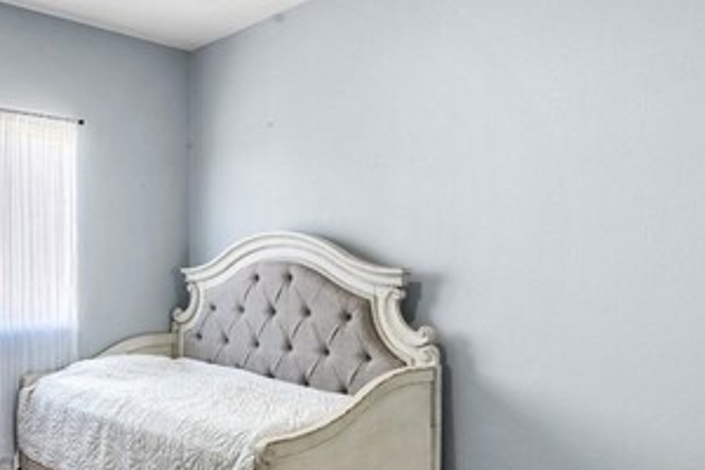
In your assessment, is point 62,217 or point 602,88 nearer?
point 602,88

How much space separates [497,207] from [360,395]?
99 centimetres

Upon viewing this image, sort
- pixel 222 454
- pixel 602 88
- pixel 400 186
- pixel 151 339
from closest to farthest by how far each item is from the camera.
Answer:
1. pixel 222 454
2. pixel 602 88
3. pixel 400 186
4. pixel 151 339

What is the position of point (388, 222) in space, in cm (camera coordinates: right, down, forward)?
(14, -5, 333)

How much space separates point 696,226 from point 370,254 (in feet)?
4.37

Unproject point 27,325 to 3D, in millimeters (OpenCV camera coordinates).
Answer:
(-1749, 486, 3360)

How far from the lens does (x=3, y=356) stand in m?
3.24

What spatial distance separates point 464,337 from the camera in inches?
120

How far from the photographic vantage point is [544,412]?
2821 millimetres

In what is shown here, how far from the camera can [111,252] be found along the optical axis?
12.6 ft

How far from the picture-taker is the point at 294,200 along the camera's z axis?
372 cm

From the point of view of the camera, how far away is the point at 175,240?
421cm

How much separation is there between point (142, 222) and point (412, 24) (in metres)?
1.91

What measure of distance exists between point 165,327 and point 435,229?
188 cm

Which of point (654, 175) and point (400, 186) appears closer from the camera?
point (654, 175)

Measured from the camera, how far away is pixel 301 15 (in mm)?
3749

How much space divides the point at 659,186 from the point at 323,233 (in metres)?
1.52

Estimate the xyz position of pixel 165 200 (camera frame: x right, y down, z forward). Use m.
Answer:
(-1.19, -0.21, 4.17)

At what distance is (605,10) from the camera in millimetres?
2774

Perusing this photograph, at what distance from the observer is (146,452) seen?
8.23ft

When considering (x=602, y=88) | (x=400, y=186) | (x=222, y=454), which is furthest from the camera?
(x=400, y=186)

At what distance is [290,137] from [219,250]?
2.81ft
